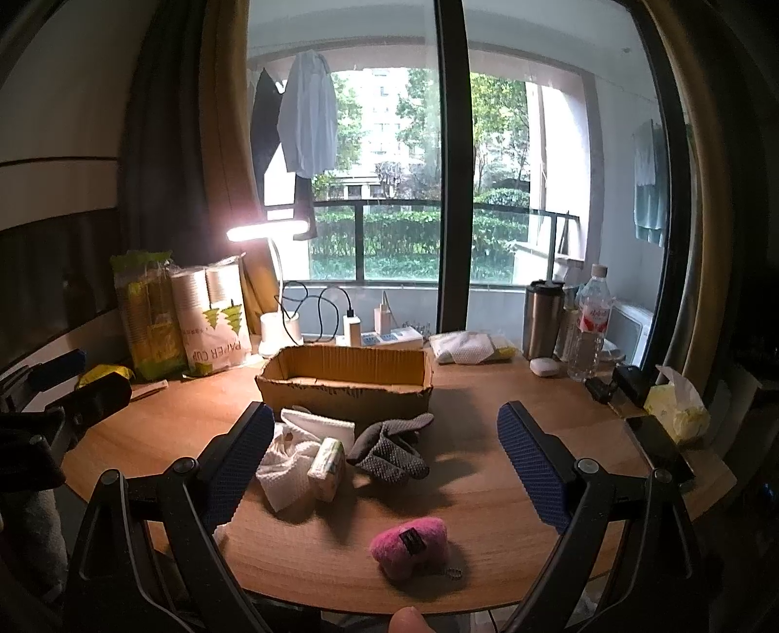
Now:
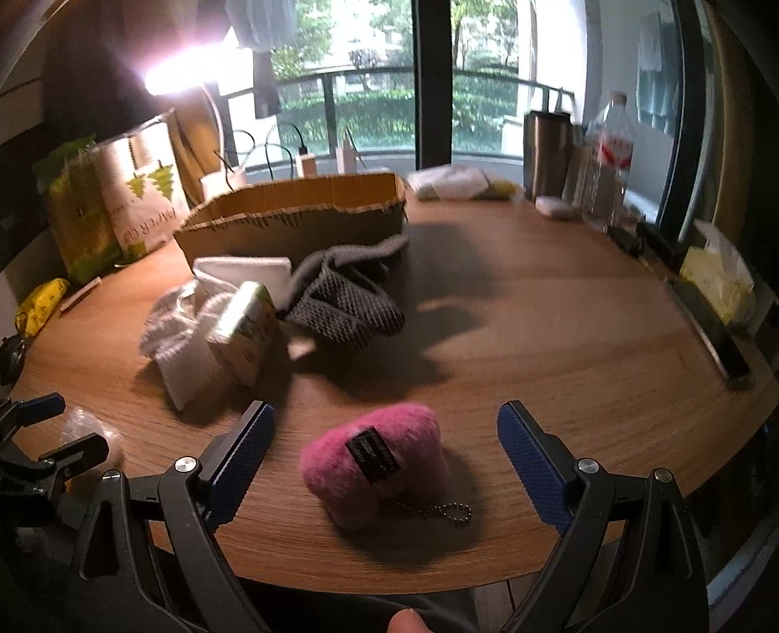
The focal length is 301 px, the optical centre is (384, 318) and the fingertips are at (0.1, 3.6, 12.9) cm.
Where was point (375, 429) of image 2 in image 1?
[414, 529]
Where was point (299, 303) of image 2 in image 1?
[366, 457]
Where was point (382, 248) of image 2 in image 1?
[416, 422]
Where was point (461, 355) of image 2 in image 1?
[462, 490]
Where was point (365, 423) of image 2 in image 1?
[409, 526]
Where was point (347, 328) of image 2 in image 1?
[395, 475]
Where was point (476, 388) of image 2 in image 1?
[469, 509]
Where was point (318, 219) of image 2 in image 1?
[373, 395]
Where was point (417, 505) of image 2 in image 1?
[432, 568]
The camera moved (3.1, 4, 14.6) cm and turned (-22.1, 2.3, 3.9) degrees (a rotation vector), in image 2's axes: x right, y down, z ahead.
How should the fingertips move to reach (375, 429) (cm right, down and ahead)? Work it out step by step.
Same point in image 1: (414, 529)
Lens distortion: too large to triangulate
Depth by eye: about 13.4 cm
Right of the camera: about -0.4 cm
Down from the camera: about 5.2 cm
From the fingertips = (right, down, depth) - fingertips = (-0.4, 5.2, 13.4) - (0.1, 3.6, 12.9) = (-0.5, 1.6, 0.5) cm
Between the fingers? maybe
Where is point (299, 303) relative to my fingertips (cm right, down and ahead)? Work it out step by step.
Same point in image 1: (366, 457)
Lens distortion: small
Corrected for the turn = (366, 457) rotated by (22.1, -2.3, -3.9) degrees = (361, 334)
Parallax in x = 361 - 299 = 62 px
Pixels from centre = 361 - 384 = -23 px
Depth = (focal length * move right - pixels from centre * move ahead) / parallax = (301 * 3.1 - (-23) * 14.6) / 62 = (933.1 - (-335.8)) / 62 = 1268.9 / 62 = 20.5 cm
Right of the camera: about -6.0 cm
Down from the camera: about -1.1 cm
From the fingertips = (right, down, depth) - fingertips = (-6.0, -1.1, 20.5) - (0.1, 3.6, 12.9) = (-6.1, -4.7, 7.6) cm
Between the fingers? no
